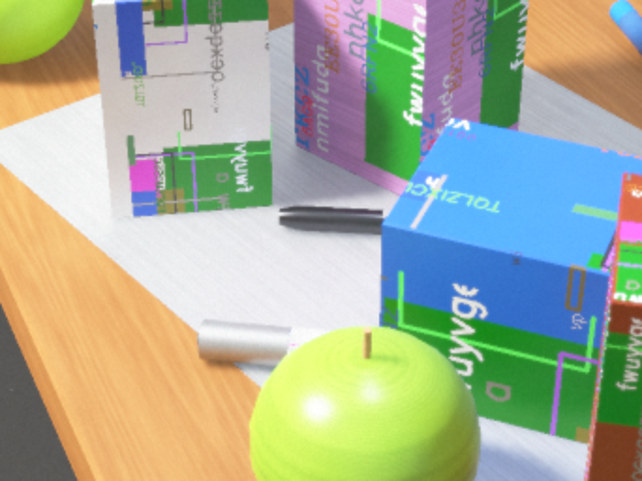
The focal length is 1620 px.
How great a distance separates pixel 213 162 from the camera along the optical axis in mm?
630

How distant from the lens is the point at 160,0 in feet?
1.925

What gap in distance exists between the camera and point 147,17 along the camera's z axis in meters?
0.590

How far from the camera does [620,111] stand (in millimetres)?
706

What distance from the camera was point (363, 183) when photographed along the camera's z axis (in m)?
0.660

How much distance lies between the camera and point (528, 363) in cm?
52.2

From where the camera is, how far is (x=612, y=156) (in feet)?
1.785

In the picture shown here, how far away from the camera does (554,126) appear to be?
27.37 inches
